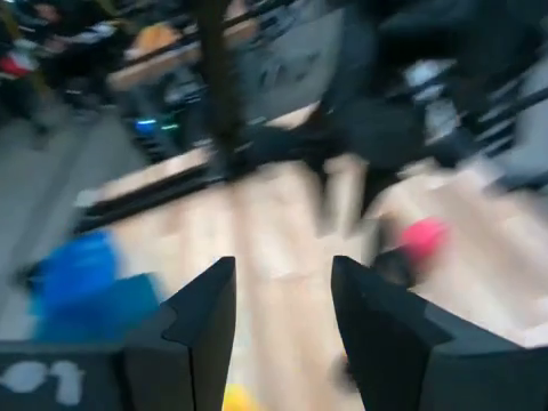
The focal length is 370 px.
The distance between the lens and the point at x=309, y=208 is 0.616m.
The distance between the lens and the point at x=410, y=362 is 0.065m.
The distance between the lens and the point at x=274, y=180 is 0.708m.
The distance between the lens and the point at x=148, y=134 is 2.465m.
